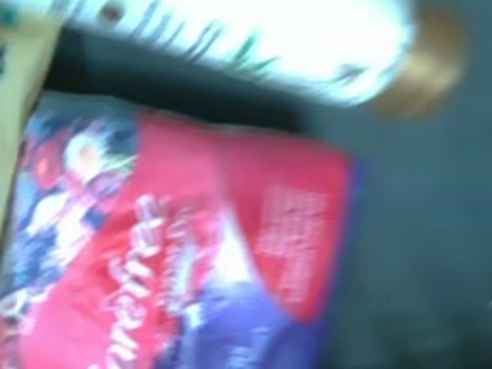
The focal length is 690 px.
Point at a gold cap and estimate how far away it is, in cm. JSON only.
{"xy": [420, 86], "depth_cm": 25.4}
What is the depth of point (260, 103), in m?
0.29
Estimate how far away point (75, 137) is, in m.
0.23
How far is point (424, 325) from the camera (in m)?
0.31
